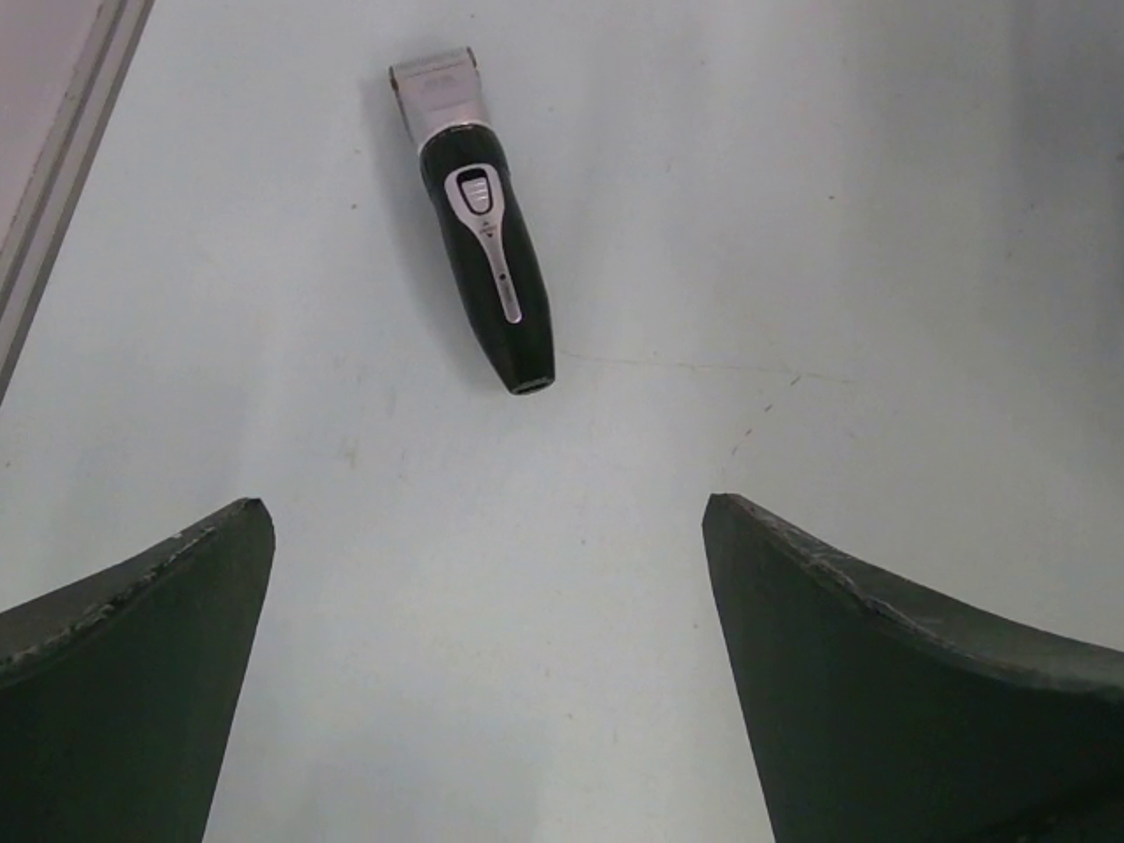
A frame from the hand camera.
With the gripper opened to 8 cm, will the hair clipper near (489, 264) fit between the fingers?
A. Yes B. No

A.

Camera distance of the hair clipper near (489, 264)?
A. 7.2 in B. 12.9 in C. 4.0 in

B.

